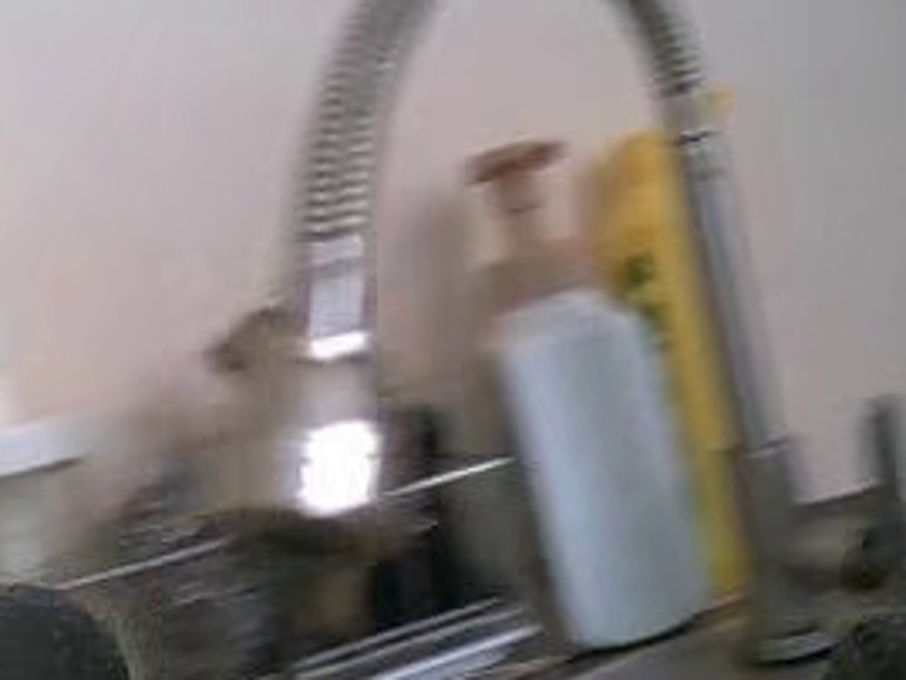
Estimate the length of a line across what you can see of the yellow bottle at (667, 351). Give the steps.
Physical span: about 18.2 cm
Opposite edges: (620, 144), (723, 594)
Span in pixels = sqrt((723 - 620)^2 + (594 - 144)^2) = 462 px
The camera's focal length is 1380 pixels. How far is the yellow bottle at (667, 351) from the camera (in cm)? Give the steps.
Distance = focal length * physical span / span in pixels = 1380 * 18.2 / 462 = 54.4 cm
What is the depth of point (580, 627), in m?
0.505
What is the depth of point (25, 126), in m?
0.492
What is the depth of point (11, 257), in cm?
48.9
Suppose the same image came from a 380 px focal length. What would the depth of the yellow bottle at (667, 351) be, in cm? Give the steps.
Distance = focal length * physical span / span in pixels = 380 * 18.2 / 462 = 15.0 cm
